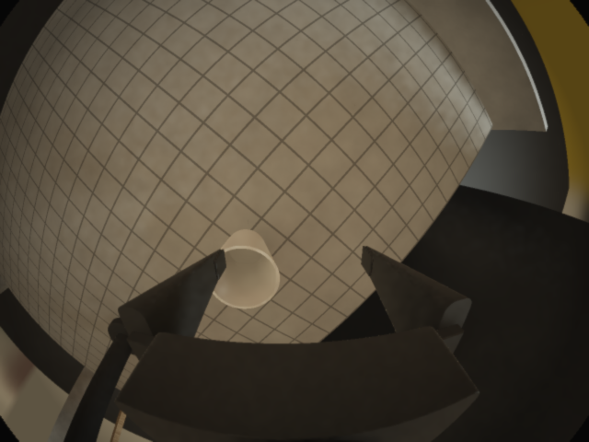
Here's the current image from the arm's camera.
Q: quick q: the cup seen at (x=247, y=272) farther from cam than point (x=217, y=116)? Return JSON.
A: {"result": true}
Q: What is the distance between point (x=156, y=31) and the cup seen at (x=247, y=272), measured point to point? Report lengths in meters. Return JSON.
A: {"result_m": 0.389}
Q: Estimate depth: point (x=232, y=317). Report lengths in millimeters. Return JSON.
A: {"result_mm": 335}
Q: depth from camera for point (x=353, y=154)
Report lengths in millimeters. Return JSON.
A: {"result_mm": 294}
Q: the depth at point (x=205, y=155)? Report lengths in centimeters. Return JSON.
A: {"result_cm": 26.2}
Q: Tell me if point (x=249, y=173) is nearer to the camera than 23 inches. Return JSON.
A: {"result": true}
